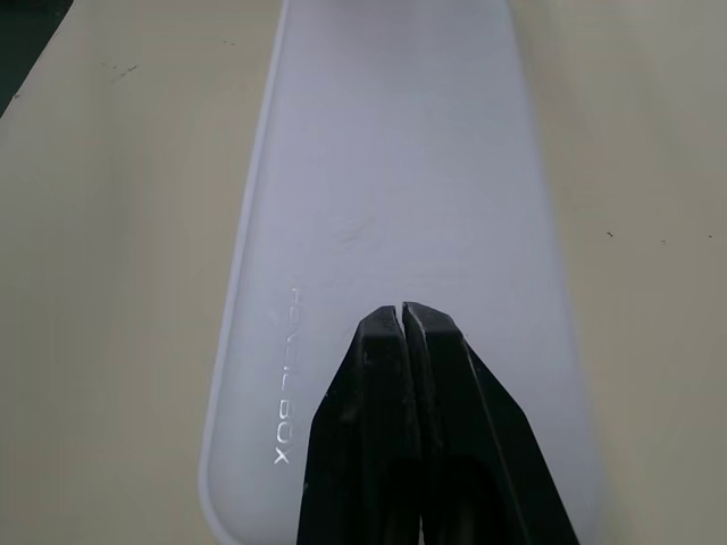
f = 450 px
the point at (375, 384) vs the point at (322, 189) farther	The point at (322, 189).
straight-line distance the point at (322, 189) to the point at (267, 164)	2 cm.
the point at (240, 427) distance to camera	11 cm.
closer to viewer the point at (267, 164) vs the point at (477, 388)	The point at (477, 388).
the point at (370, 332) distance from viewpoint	8 cm.
